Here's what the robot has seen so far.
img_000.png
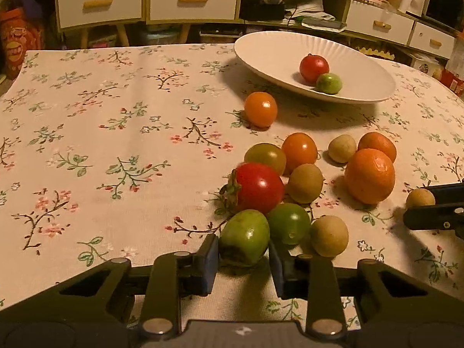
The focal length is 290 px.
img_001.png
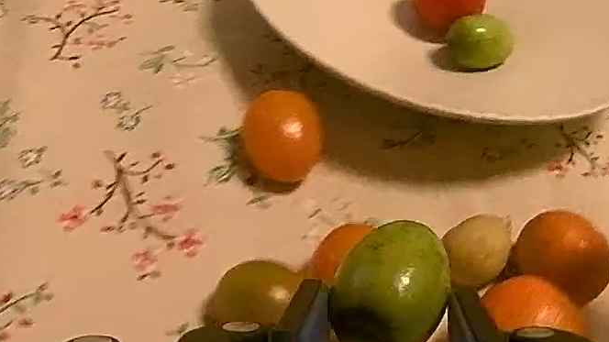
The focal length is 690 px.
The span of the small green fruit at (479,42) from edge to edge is 0.034 meters.
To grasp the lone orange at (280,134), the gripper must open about 0.032 meters.
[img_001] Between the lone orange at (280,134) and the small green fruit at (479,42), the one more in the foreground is the lone orange.
